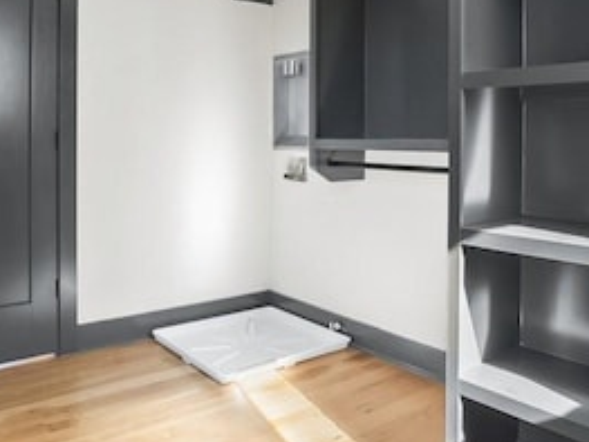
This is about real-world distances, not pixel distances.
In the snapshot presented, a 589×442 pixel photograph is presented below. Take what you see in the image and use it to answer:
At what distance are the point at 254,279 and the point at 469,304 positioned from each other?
223 centimetres

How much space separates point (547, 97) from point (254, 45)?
219 centimetres

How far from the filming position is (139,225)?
354 centimetres

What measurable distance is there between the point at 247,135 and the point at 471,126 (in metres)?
2.17

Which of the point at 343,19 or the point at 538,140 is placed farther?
the point at 343,19

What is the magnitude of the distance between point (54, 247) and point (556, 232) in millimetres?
2446

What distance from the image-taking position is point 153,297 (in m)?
3.64

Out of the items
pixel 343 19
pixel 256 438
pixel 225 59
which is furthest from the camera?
pixel 225 59

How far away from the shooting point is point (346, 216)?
3459mm

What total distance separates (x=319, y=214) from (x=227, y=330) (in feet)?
2.67

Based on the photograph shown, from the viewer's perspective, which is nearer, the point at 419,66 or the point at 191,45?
the point at 419,66

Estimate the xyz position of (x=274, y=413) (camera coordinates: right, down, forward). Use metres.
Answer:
(-0.08, 0.75, 2.70)

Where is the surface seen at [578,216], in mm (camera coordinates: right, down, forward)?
(892, -23, 1994)

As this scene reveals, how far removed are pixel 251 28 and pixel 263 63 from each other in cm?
23

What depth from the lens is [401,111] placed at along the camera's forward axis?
119 inches

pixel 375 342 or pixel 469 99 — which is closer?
pixel 469 99

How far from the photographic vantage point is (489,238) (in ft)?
5.97

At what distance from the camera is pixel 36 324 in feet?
10.8

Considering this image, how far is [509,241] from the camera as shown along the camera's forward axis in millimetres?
1771

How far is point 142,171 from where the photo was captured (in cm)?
352

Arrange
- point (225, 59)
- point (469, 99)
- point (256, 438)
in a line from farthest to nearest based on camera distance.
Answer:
point (225, 59)
point (256, 438)
point (469, 99)

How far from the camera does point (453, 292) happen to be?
1.92m

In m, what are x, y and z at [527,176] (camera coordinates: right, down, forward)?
(0.78, -0.16, 2.10)
